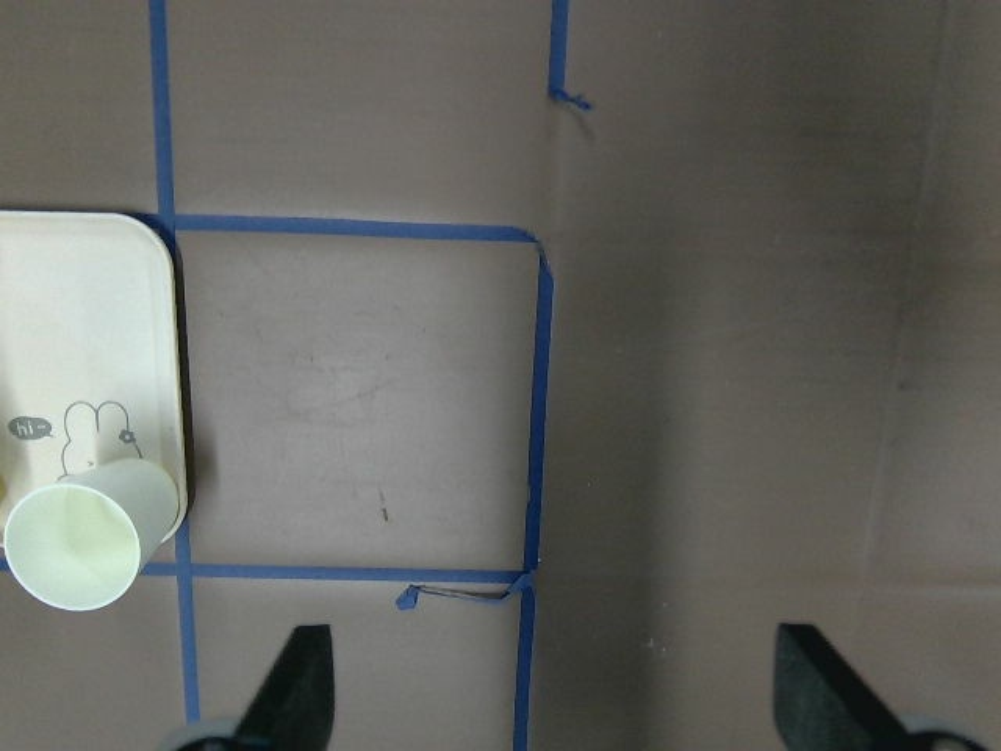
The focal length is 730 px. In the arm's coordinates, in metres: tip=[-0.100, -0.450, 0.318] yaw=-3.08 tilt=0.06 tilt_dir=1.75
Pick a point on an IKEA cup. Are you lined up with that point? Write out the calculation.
IKEA cup: pixel (82, 535)
Going straight down, the gripper lands at: (522, 378)
Error right in the picture: about -0.267 m
Error up in the picture: about -0.078 m
Picture right, in the arm's axes = (cos(yaw), sin(yaw)) = (cos(-3.08), sin(-3.08)) = (-0.998, -0.062)
Picture up, in the arm's axes = (-sin(yaw), cos(yaw)) = (0.062, -0.998)
Move = error right * picture right + error up * picture up = -0.267 * (-0.998, -0.062) + (-0.078) * (0.062, -0.998) = (0.262, 0.094) m
New position = tip + move = (-0.100, -0.450) + (0.262, 0.094) = (0.162, -0.356) m
Length of the move = sqrt(0.262^2 + 0.094^2) = 0.278 m
Lined up (within 0.02 m)? 0.278 >= 0.02, so no
